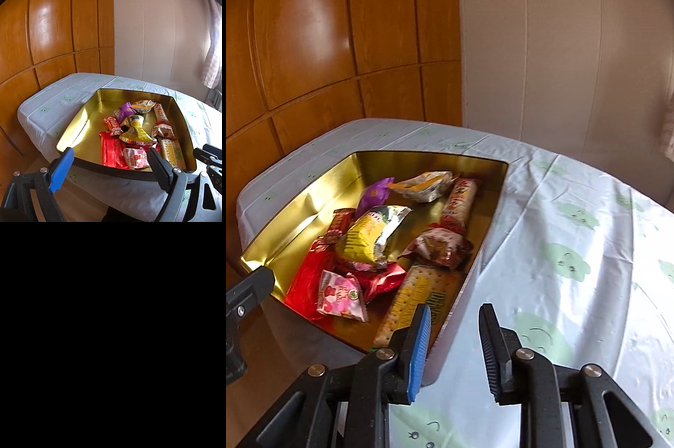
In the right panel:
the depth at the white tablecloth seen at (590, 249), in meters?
About 0.242 meters.

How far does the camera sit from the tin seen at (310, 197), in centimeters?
Approximately 30.8 centimeters.

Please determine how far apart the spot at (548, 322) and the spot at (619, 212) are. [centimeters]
The distance is about 24.3 centimeters.

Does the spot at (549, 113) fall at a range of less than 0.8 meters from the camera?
nope

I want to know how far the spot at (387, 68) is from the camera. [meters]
About 0.836 meters from the camera.

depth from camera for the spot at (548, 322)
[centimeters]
It's 18.1 centimeters away.

